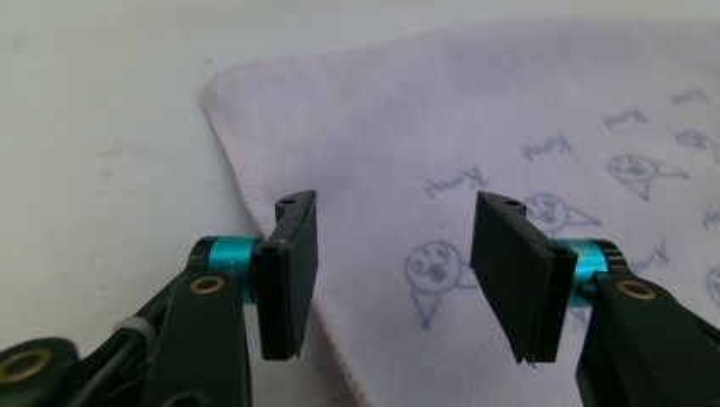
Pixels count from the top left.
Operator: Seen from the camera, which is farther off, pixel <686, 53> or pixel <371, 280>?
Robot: pixel <686, 53>
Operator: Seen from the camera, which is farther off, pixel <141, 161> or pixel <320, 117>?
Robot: pixel <320, 117>
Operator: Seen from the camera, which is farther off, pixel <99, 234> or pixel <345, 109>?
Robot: pixel <345, 109>
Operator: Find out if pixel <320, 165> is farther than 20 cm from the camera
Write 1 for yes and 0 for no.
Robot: 0
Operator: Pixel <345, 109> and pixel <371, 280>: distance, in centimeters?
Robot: 7.4 cm
